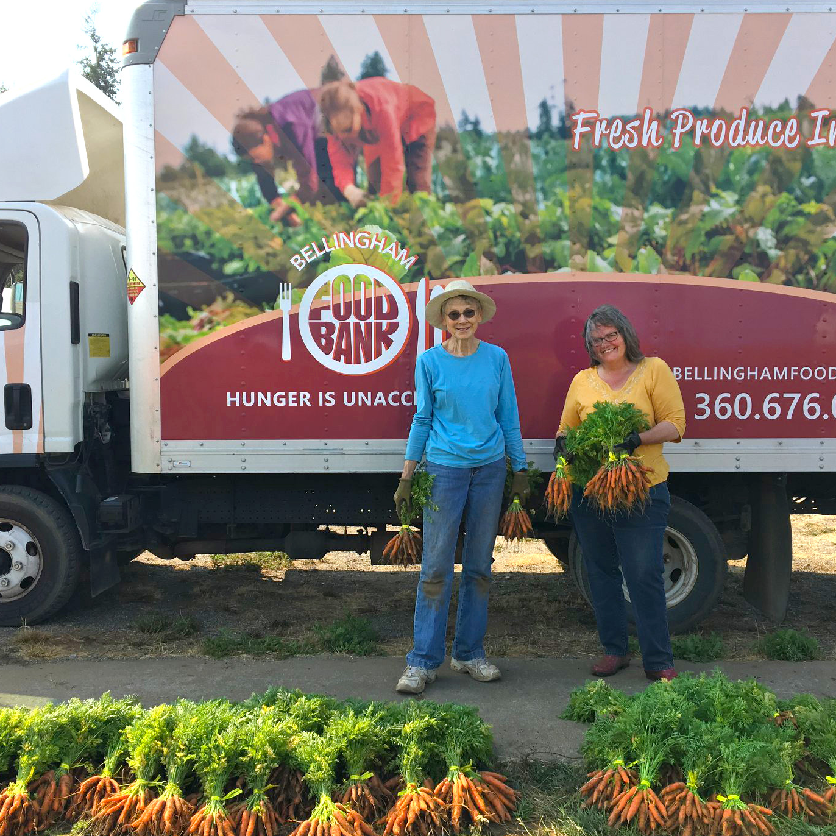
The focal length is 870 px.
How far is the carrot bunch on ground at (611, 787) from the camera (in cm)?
323.4
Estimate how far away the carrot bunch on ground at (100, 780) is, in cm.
322.5
